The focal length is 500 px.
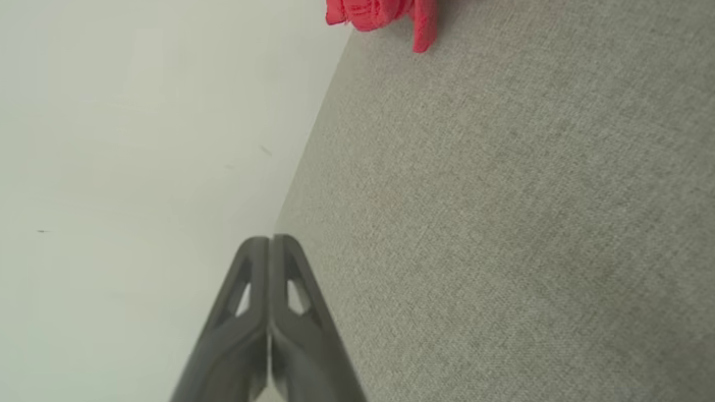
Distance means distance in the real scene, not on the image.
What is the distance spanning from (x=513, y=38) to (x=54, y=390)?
31.01 inches

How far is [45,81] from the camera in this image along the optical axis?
1.761 feet

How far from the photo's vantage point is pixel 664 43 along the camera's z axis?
0.171m

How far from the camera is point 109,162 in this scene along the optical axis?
1.930ft

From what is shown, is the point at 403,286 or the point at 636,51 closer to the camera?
the point at 636,51

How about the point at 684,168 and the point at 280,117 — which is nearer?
the point at 684,168

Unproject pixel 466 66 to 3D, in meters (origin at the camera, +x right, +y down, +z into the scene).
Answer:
(0.054, -0.068, 0.268)

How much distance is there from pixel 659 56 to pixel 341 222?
0.220m

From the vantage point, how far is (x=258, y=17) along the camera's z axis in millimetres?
570

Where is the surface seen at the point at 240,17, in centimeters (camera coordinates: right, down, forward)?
(-13.2, -20.7, 56.5)

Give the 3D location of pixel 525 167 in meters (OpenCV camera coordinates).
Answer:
(0.065, -0.013, 0.206)

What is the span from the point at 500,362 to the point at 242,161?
1.626 ft

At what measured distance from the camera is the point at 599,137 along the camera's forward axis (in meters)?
0.181

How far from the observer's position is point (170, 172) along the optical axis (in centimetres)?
61.2

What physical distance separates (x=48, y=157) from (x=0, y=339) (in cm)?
29.7

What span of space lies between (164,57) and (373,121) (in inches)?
12.89

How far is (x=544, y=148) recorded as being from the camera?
0.201 m

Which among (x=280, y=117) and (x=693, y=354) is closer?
(x=693, y=354)

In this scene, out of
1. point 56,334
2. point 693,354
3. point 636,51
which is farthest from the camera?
point 56,334

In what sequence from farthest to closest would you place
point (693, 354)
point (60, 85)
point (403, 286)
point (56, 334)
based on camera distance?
point (56, 334) > point (60, 85) > point (403, 286) > point (693, 354)

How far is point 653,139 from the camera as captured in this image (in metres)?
0.164

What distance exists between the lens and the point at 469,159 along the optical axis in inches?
9.48
